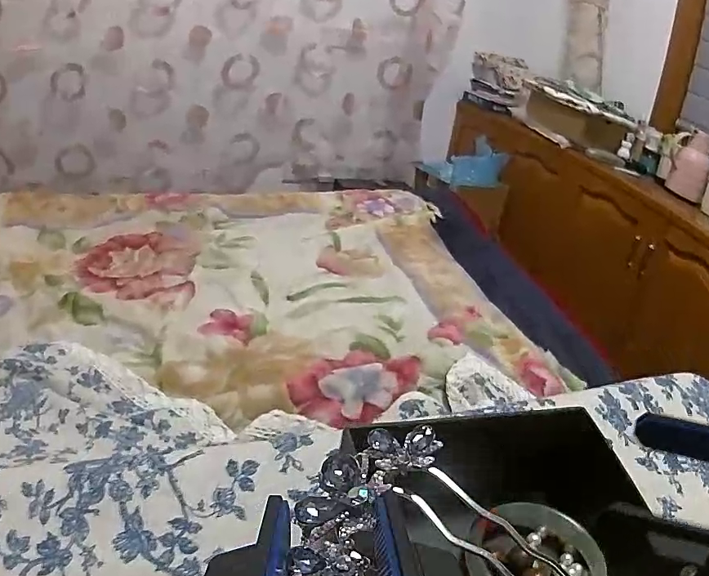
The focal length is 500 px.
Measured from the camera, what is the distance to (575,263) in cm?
160.2

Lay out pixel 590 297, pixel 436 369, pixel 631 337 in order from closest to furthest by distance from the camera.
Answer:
1. pixel 436 369
2. pixel 631 337
3. pixel 590 297

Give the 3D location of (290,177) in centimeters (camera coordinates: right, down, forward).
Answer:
(-26.3, -47.0, 208.2)

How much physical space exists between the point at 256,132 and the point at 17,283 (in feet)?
4.210

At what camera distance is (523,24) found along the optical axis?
204.4cm

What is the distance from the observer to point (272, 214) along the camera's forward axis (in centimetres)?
124.1

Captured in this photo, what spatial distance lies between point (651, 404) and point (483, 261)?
2.871 feet

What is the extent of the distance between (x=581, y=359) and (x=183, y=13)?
1.709 m

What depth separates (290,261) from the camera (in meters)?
1.047

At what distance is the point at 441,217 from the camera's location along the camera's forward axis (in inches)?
53.25

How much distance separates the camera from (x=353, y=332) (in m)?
0.848

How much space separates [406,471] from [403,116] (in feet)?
6.949

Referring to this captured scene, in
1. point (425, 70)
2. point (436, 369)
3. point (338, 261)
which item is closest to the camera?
point (436, 369)

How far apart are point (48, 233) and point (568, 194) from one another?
1569 millimetres

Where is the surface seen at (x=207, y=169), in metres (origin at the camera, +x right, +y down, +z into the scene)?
(-0.578, -0.493, 1.938)

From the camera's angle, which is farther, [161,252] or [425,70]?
[425,70]

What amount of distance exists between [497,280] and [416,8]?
135.5cm

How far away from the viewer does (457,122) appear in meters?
2.185

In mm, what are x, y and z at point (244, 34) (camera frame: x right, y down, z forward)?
(-395, -981, 1715)

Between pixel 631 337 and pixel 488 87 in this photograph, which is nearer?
pixel 631 337

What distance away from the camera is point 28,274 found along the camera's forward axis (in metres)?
0.858

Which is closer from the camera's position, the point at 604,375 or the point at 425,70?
the point at 604,375

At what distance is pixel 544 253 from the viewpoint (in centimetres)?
174.7
